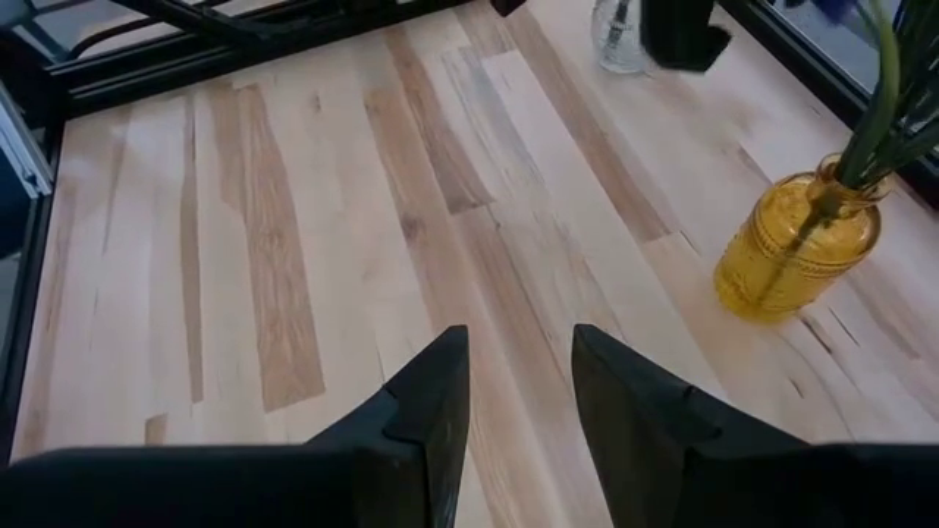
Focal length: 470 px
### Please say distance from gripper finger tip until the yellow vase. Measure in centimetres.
22.4 cm.

